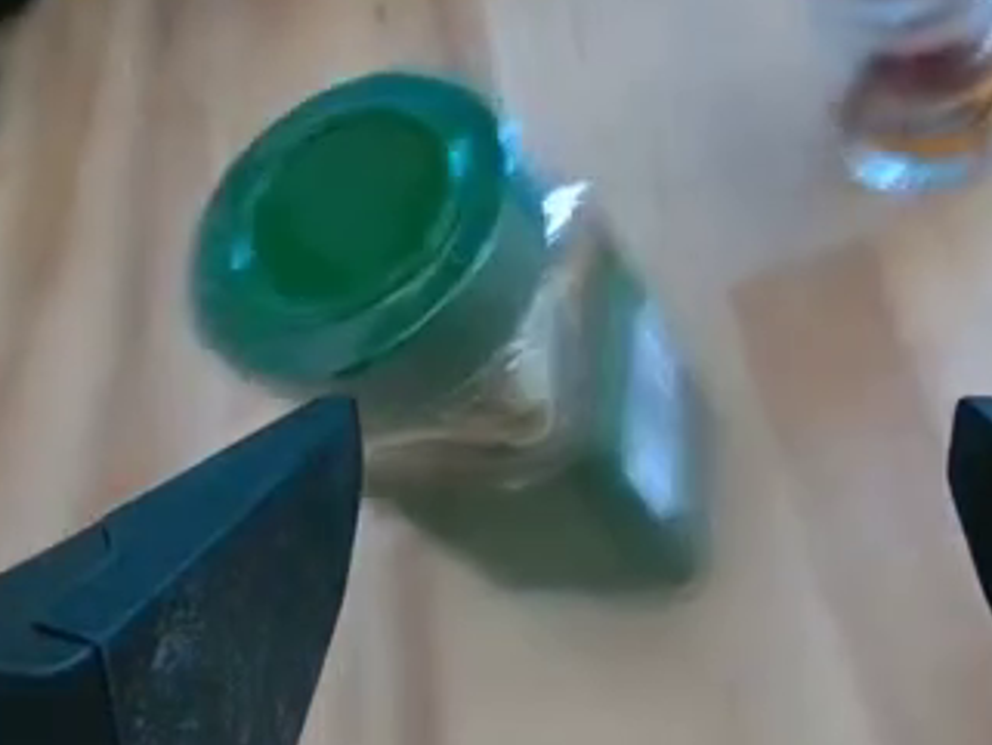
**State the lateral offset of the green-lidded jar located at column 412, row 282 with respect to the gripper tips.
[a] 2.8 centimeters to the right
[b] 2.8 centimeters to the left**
[b]

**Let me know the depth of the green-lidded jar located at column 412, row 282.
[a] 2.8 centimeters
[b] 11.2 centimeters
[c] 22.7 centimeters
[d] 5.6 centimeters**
[b]

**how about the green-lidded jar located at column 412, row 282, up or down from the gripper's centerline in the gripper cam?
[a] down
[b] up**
[b]

